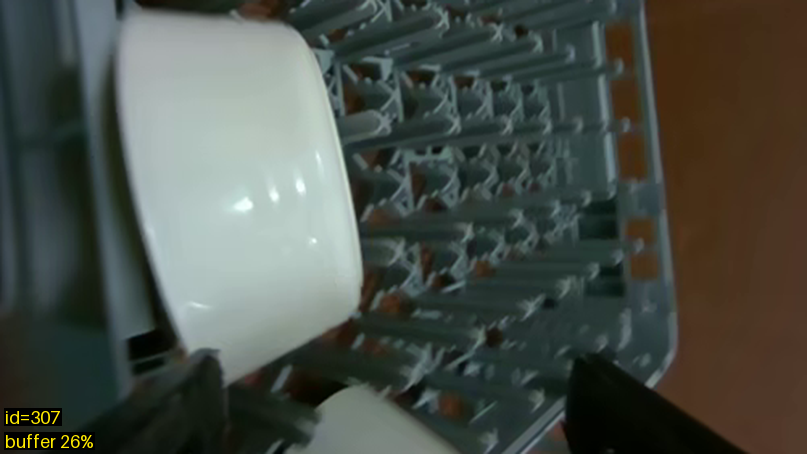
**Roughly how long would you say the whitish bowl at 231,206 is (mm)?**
Around 102 mm.

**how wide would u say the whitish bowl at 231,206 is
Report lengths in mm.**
Around 59 mm.

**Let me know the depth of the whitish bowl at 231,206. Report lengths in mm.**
Around 135 mm.

